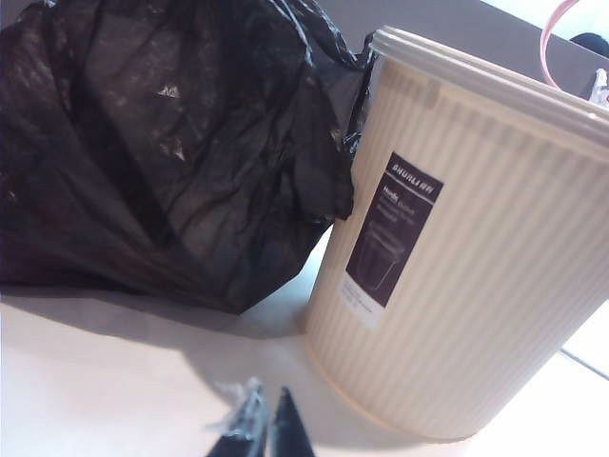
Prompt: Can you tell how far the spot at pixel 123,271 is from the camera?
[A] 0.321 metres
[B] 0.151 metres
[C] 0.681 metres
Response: A

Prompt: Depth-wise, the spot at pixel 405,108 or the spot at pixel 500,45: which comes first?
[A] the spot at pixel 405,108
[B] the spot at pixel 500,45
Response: A

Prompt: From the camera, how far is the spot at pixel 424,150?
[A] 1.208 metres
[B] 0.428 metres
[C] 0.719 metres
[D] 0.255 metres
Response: D

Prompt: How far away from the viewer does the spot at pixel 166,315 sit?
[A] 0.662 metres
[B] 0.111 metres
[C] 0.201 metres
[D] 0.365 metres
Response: D

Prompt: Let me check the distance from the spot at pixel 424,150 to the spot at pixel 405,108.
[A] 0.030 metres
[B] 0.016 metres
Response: A

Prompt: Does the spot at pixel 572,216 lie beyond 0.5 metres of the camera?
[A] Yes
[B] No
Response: B

